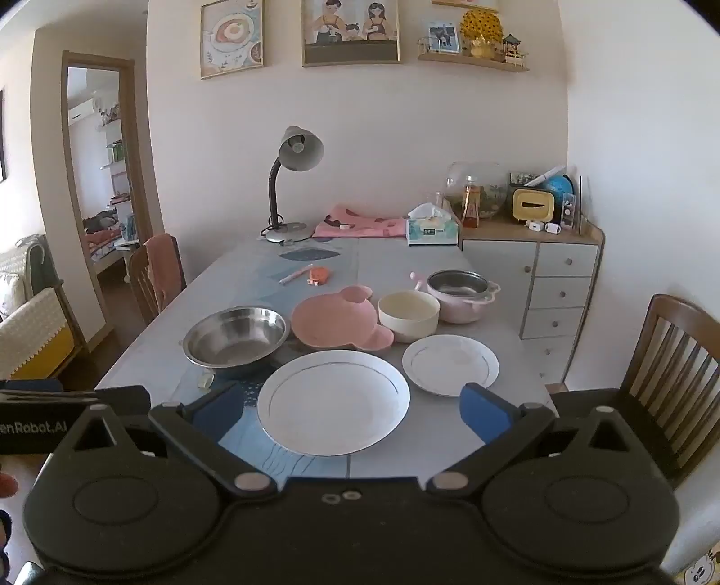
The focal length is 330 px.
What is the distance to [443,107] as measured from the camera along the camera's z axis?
111.7cm

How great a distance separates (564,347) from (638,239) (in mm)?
588

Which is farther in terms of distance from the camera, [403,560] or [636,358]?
[636,358]

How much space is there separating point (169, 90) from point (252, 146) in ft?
1.665

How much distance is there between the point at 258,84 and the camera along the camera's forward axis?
1.089 metres

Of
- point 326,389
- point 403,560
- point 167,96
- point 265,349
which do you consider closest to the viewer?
point 403,560

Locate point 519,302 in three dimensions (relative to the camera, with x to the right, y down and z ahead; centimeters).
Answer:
(61.4, -1.6, 113.0)

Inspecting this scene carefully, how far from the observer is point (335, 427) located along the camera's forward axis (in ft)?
1.379

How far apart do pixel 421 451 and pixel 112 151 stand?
3590mm

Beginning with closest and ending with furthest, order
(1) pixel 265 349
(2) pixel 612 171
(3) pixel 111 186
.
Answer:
1. (1) pixel 265 349
2. (2) pixel 612 171
3. (3) pixel 111 186

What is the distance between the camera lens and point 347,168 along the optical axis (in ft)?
4.132

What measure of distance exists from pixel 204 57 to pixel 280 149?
0.694 meters

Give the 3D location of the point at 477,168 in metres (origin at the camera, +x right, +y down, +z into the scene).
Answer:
(0.483, -0.536, 1.164)

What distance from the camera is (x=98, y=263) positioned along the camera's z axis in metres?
2.715

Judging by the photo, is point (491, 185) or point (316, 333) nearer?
point (316, 333)

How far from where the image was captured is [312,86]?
1.097 meters

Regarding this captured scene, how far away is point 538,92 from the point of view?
1033mm

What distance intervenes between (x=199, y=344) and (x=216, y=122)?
108.6 centimetres

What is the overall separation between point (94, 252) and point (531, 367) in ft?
12.821

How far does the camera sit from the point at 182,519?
0.136ft

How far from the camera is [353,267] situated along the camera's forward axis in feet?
2.953

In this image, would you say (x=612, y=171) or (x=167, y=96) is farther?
(x=167, y=96)

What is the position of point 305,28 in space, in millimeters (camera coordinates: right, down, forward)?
(-188, -1081, 958)
